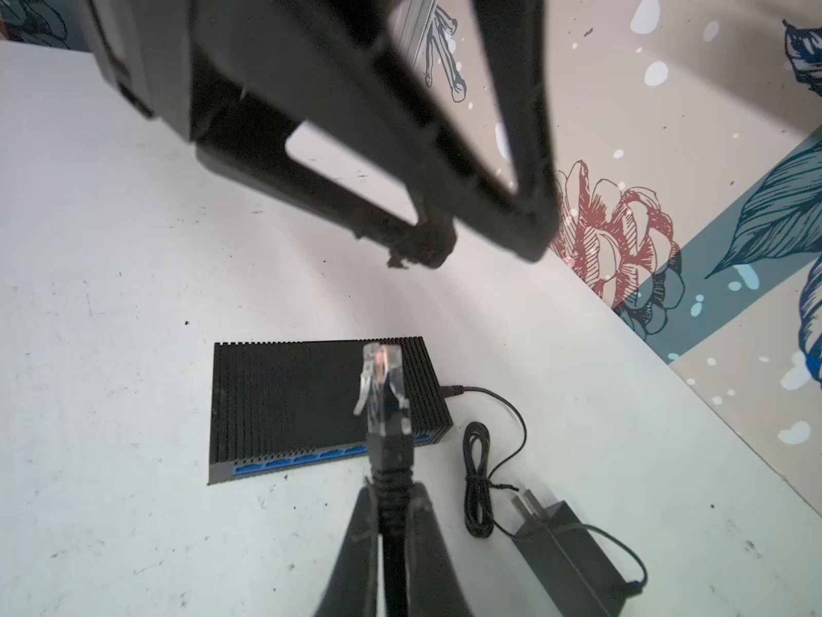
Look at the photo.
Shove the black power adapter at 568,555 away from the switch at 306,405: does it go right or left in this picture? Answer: Right
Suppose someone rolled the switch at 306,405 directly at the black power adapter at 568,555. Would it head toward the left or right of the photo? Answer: Right
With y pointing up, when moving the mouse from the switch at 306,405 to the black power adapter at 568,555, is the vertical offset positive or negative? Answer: Negative
